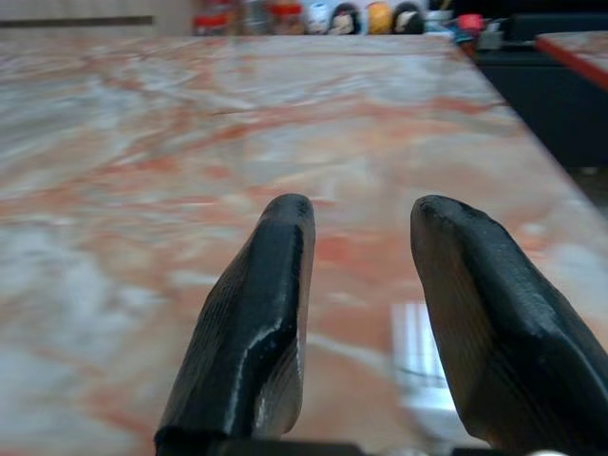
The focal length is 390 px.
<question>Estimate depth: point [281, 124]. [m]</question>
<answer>0.391</answer>
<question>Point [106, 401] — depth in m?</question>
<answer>0.161</answer>
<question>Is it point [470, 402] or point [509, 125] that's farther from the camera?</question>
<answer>point [509, 125]</answer>
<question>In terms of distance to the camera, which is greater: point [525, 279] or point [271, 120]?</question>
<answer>point [271, 120]</answer>
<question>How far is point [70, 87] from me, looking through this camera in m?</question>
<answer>0.515</answer>
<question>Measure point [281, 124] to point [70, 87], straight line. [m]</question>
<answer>0.326</answer>
